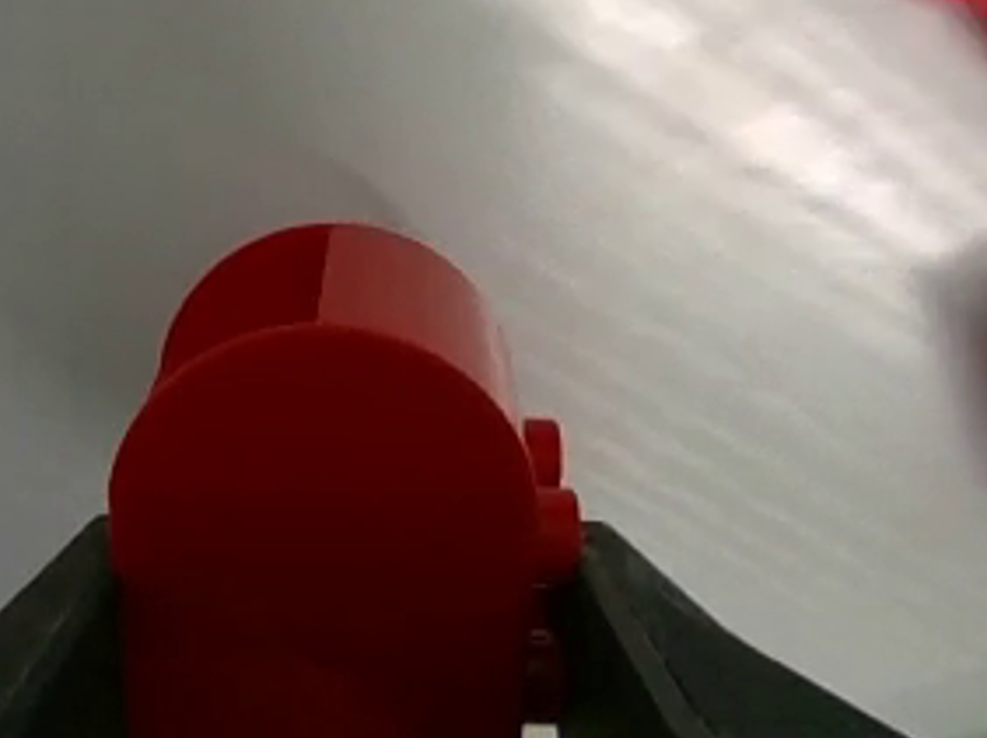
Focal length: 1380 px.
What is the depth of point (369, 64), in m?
0.156
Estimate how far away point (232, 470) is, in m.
0.121
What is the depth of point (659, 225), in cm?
16.3
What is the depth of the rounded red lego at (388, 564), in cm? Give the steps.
Real size ≈ 4.2 cm
Edges: (124, 585), (578, 549)
Size in the image = √((578 − 124)² + (585 − 549)²) = 455 px
Depth = focal length × real size ÷ size in the image = 1380 × 4.2 ÷ 455 = 12.7 cm
